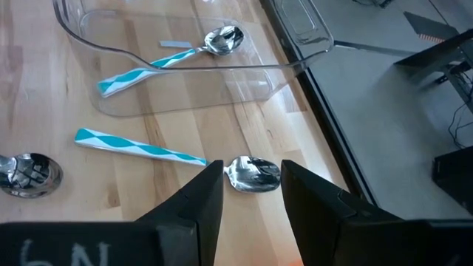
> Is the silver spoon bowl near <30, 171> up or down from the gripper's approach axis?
down
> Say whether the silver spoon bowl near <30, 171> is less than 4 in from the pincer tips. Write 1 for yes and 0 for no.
0
